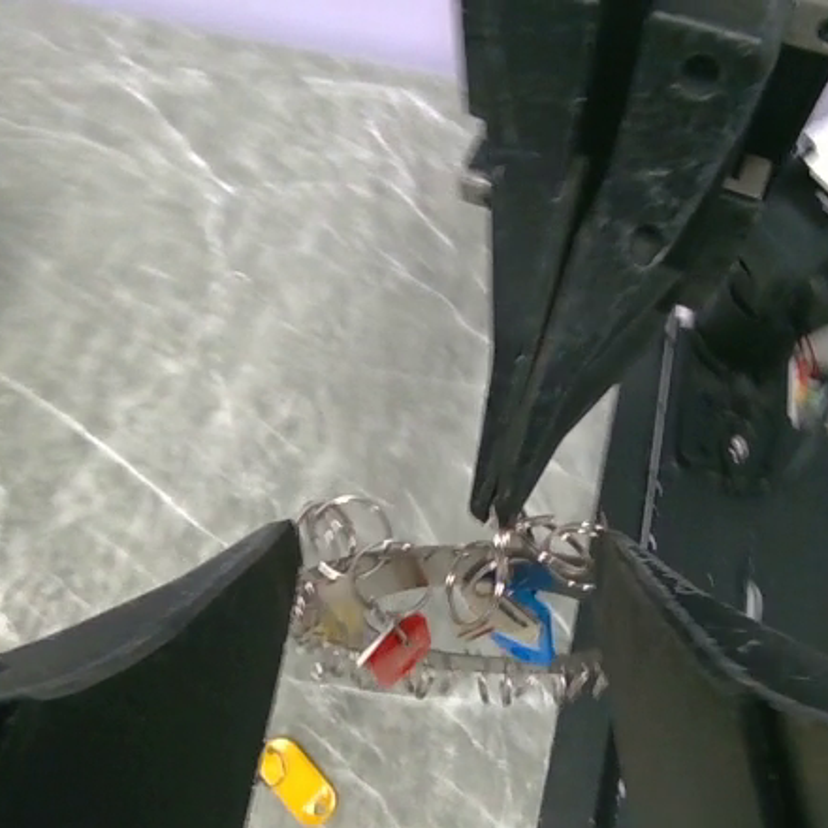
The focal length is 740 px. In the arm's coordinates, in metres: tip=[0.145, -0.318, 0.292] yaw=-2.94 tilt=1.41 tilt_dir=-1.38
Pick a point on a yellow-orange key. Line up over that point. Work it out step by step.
Yellow-orange key: at (290, 772)
Spot straight below the gripper: (441, 751)
Gap right in the picture ≈ -0.078 m
Gap up in the picture ≈ -0.012 m
Picture right, in the arm's axes = (cos(yaw), sin(yaw)) = (cos(-2.94), sin(-2.94)) = (-0.980, -0.200)
Picture up, in the arm's axes = (-sin(yaw), cos(yaw)) = (0.200, -0.980)
Move = gap right × picture right + gap up × picture up = -0.078 × (-0.980, -0.200) + (-0.012) × (0.200, -0.980) = (0.074, 0.027) m
Target = tip + move = (0.145, -0.318) + (0.074, 0.027) = (0.219, -0.291) m
Distance to move = √(0.074² + 0.027²) = 0.079 m
Already lined up (within 0.02 m)? 0.079 ≥ 0.02, so no
